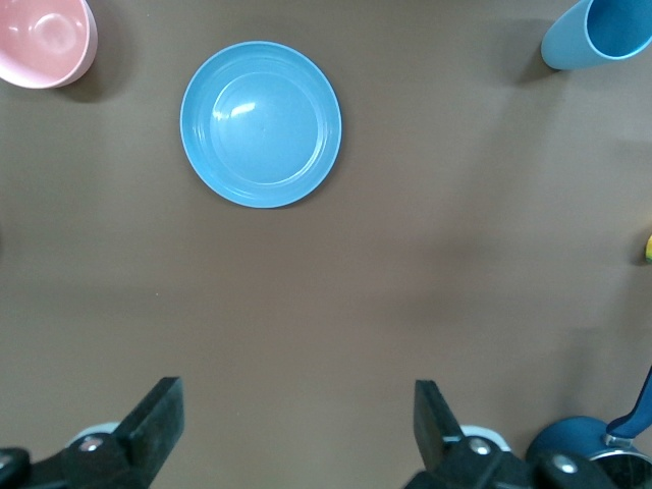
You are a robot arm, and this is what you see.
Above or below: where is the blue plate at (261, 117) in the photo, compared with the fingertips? above
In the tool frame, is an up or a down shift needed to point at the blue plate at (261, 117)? up
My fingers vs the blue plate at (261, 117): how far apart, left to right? 72 mm to the left
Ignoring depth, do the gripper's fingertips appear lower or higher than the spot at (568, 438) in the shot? higher
